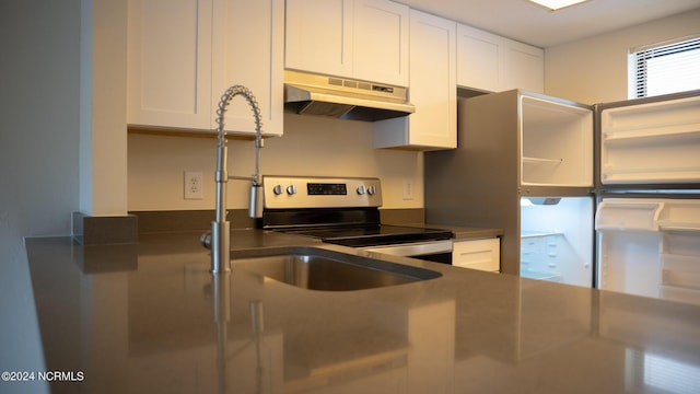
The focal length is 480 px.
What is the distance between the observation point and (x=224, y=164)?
46.2 inches

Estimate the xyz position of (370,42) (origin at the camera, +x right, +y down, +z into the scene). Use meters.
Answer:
(0.11, -0.82, 2.54)

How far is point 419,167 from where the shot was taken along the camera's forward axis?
10.5 feet

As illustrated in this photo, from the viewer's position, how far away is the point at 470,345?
0.58 meters

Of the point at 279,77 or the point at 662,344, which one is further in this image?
the point at 279,77

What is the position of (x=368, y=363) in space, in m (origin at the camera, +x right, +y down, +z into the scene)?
(0.02, 0.18, 0.52)

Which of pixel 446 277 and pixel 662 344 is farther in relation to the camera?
pixel 446 277

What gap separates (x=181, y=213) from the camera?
7.39 ft

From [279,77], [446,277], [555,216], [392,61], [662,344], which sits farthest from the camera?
[555,216]

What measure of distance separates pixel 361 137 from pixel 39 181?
1.67 m

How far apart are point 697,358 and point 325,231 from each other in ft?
6.61

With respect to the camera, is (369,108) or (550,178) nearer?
(369,108)

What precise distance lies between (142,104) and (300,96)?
67cm

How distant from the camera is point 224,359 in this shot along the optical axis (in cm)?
52

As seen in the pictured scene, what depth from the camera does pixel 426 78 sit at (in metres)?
2.78

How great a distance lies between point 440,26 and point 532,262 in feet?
5.27

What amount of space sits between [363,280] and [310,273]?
30cm

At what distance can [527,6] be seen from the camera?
2.71 meters

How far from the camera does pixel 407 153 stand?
3137 mm

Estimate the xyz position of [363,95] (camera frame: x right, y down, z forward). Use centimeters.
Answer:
(7, -53, 249)

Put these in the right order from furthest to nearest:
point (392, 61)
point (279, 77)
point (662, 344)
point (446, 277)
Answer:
point (392, 61)
point (279, 77)
point (446, 277)
point (662, 344)

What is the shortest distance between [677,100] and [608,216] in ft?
2.41

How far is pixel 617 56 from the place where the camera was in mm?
3227
